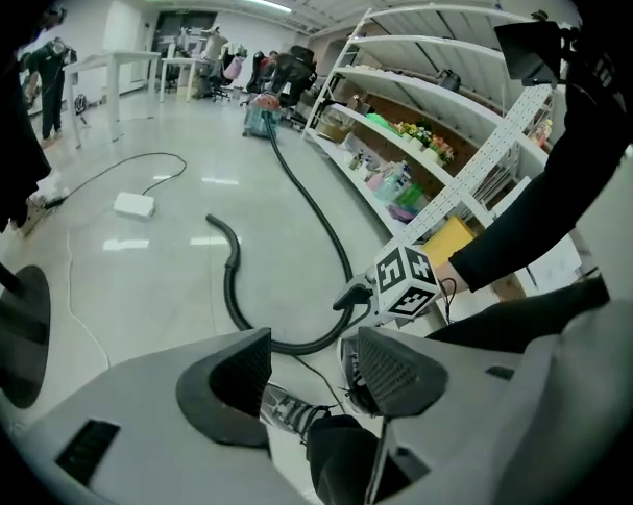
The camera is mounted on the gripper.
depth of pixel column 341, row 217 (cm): 108
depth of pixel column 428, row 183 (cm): 126
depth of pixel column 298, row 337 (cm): 50
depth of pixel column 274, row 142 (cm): 114
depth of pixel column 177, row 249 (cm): 48
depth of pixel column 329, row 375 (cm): 45
